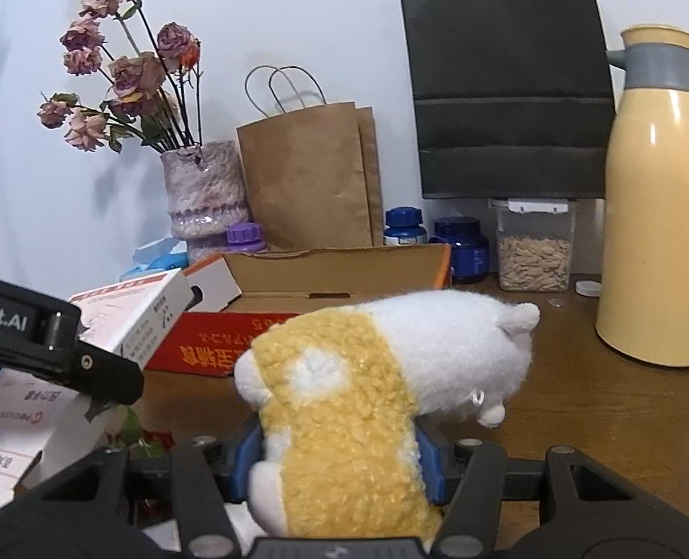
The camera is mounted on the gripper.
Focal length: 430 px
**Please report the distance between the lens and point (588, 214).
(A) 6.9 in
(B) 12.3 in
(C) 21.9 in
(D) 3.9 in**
C

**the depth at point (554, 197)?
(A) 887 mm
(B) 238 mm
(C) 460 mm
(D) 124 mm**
C

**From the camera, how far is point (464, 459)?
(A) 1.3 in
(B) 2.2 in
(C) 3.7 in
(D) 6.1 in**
C

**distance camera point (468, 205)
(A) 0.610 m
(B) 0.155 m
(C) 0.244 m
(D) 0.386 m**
A

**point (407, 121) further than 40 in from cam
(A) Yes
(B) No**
B

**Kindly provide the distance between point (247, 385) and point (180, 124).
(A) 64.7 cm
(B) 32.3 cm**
A

